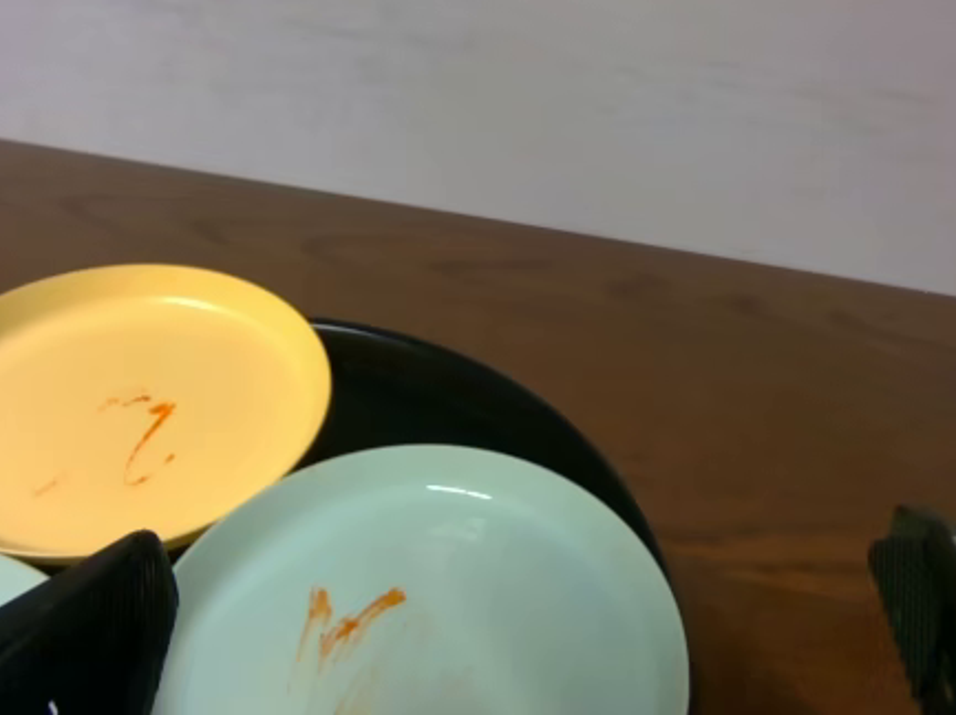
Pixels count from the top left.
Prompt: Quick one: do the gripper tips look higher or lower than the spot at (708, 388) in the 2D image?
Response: Lower.

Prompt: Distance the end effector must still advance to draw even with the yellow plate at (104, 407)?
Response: 0.21 m.

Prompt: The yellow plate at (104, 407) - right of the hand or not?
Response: No.

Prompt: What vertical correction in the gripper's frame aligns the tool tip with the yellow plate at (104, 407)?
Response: 0.11 m down.

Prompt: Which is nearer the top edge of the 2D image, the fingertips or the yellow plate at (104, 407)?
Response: The yellow plate at (104, 407).

